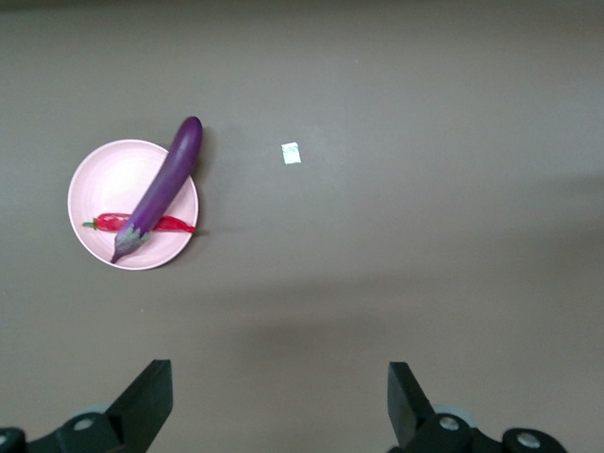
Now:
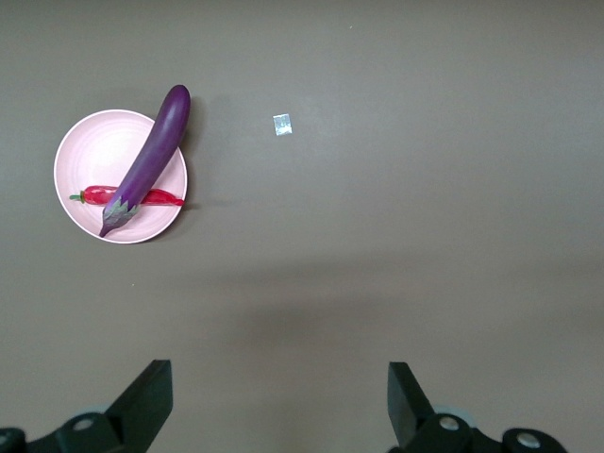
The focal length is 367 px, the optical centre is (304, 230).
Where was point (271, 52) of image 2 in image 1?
[280, 84]
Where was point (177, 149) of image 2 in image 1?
[189, 178]
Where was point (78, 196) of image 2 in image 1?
[91, 223]
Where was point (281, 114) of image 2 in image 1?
[290, 143]
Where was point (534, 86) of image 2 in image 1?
[534, 115]
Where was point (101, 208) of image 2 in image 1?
[113, 235]
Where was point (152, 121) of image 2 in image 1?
[165, 150]
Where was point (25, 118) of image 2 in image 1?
[41, 148]
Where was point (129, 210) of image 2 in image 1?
[141, 237]
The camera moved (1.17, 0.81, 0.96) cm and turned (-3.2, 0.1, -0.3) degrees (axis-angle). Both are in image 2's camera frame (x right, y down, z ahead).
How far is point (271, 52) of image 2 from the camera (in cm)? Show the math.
In image 1: (280, 84)
Lens distortion: small
With the camera's turn undone = (280, 84) rotated by (3.2, -0.1, 0.3) degrees = (280, 60)
Disparity in x = 280 - 271 = 9 px, too small to triangulate
Estimated depth: about 53.9 cm
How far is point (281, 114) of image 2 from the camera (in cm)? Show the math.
In image 1: (290, 143)
Lens distortion: small
With the camera's turn undone = (290, 143) rotated by (3.2, -0.1, 0.3) degrees = (290, 121)
Disparity in x = 290 - 281 = 9 px, too small to triangulate
Estimated depth: about 55.1 cm
